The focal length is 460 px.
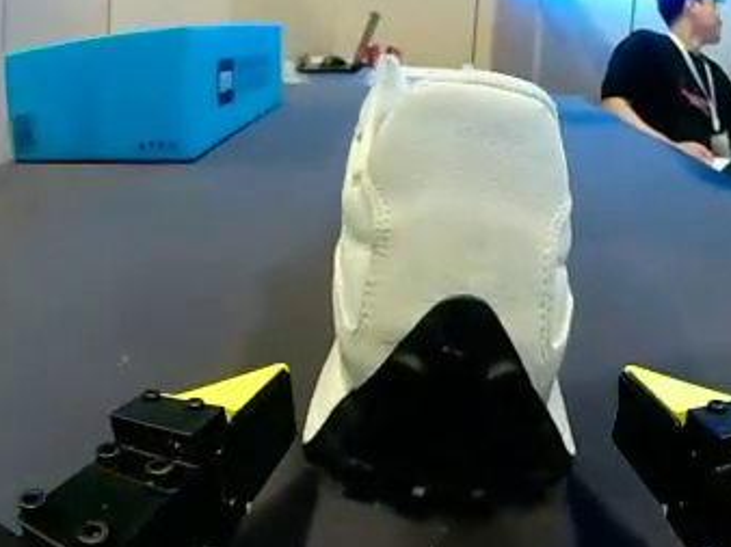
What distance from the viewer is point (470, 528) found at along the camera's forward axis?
4.90 inches

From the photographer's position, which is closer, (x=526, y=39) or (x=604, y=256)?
(x=604, y=256)

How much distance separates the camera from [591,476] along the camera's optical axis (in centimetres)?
13.4

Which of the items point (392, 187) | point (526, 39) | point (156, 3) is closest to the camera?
point (392, 187)

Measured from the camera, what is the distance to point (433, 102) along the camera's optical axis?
89 millimetres

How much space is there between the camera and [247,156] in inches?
18.47

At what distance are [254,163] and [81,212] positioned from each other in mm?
185

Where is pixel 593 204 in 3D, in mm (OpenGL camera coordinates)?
(196, 57, -357)

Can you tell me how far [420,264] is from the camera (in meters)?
0.10

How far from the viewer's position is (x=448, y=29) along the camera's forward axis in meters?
2.10

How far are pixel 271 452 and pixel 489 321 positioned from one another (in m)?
0.06

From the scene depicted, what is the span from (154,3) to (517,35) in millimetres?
2015

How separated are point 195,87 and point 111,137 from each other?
119mm

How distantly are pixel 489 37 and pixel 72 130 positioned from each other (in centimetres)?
215.3

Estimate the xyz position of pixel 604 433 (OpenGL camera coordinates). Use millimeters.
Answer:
(87, -65, -151)

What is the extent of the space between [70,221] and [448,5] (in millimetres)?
2268

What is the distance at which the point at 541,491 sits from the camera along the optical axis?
0.13 metres

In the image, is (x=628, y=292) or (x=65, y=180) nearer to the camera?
(x=628, y=292)

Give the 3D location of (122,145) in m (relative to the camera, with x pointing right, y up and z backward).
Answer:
(-0.278, 0.126, -0.446)

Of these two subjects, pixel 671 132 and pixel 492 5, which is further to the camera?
pixel 492 5

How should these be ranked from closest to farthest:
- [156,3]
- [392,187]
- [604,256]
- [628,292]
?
[392,187], [628,292], [604,256], [156,3]

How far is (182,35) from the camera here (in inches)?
15.05

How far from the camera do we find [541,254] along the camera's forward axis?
9.8cm
